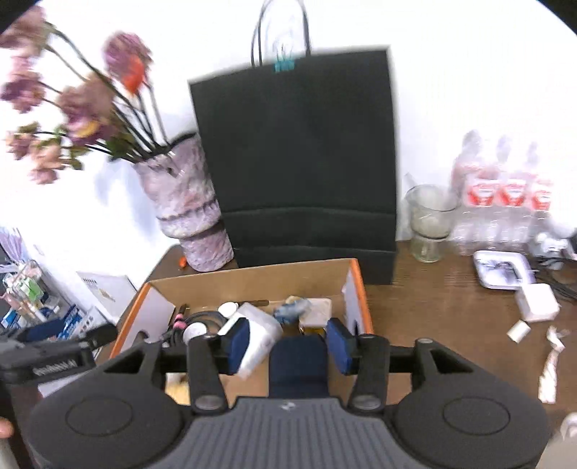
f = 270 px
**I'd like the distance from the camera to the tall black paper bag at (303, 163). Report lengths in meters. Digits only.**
0.318

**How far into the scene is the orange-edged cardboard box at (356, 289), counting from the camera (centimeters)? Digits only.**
30.8

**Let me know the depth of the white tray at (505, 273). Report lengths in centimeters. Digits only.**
32.9

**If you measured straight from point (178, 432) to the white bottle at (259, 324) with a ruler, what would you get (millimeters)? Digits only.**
282

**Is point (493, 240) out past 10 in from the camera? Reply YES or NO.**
YES

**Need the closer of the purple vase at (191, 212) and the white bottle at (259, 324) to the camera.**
white bottle

